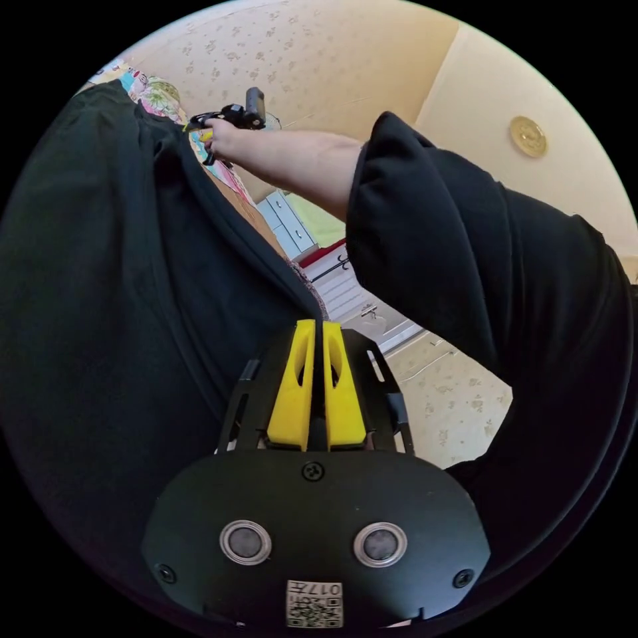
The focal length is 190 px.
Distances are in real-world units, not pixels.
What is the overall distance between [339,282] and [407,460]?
2.69 m

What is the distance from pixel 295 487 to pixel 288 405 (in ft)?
0.11

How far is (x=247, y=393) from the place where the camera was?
7.5cm

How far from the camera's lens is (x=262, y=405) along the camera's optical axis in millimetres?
70

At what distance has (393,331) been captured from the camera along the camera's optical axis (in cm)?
277.3

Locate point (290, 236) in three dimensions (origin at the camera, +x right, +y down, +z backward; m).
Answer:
(-0.359, -1.051, -2.046)

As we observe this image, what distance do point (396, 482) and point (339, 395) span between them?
41mm

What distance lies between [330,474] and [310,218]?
2.57 meters

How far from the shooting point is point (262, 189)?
71.85 inches

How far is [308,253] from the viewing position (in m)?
2.25

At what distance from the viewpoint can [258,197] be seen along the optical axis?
1.92 m

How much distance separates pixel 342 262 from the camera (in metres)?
2.33

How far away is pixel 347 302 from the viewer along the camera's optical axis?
2712 mm

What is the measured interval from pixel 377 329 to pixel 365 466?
254.3 cm

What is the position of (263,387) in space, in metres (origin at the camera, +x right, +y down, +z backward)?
(-0.025, 0.027, -0.078)

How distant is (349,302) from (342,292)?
189 millimetres

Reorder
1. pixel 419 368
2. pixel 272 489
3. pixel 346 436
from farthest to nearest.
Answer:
pixel 419 368, pixel 346 436, pixel 272 489

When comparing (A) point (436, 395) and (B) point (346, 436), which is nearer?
(B) point (346, 436)

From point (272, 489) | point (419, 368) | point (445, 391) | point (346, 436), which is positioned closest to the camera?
point (272, 489)

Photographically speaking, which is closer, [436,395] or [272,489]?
[272,489]

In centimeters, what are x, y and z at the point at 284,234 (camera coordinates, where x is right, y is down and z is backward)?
(-43.8, -107.8, -203.8)

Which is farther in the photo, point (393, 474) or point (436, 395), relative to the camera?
point (436, 395)

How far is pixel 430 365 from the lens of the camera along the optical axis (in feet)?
4.32
